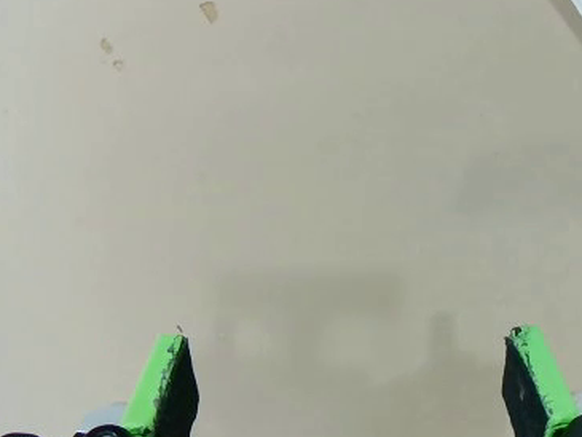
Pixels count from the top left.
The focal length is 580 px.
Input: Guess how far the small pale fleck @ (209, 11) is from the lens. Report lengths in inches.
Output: 11.8 inches.
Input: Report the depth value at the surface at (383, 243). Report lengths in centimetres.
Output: I'd estimate 27.3 centimetres.
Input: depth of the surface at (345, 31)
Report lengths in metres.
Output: Its depth is about 0.286 metres.
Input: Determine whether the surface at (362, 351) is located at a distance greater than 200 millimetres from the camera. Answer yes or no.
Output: yes
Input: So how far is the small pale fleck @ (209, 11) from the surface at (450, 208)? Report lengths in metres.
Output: My estimate is 0.165 metres.
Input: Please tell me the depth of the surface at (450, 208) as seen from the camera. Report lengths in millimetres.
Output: It's roughly 269 millimetres from the lens.
